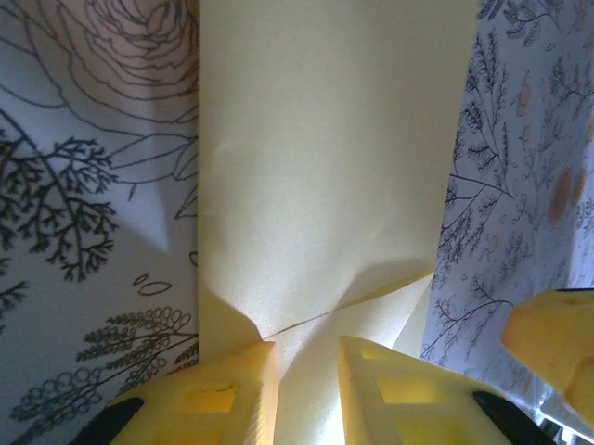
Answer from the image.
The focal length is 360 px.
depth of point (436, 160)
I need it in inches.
4.9

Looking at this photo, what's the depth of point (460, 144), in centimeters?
13.3

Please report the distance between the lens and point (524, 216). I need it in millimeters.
197

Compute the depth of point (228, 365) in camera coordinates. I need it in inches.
3.0

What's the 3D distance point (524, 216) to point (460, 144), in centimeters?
9.4

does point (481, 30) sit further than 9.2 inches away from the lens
No.

